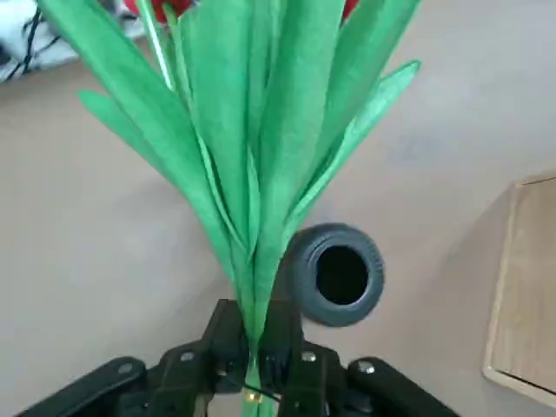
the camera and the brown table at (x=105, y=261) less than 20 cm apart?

no

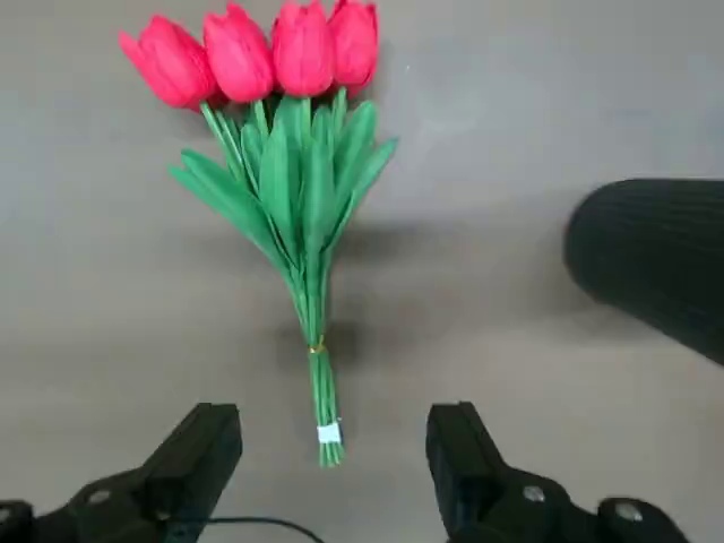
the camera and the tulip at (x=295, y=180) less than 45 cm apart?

yes

